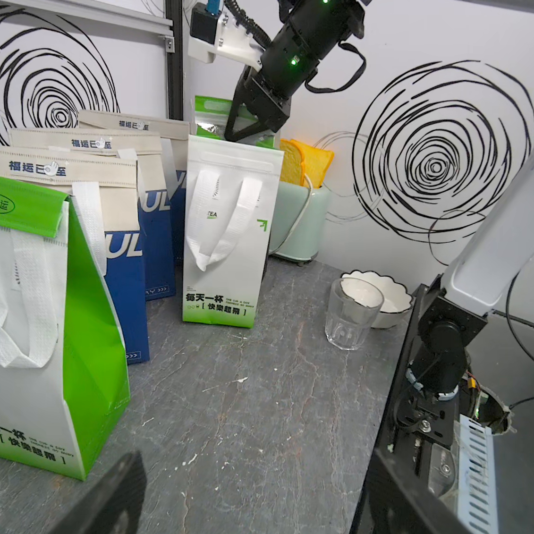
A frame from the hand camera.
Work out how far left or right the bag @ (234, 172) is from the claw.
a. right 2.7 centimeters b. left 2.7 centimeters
b.
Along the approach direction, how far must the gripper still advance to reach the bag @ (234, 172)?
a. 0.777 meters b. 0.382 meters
b.
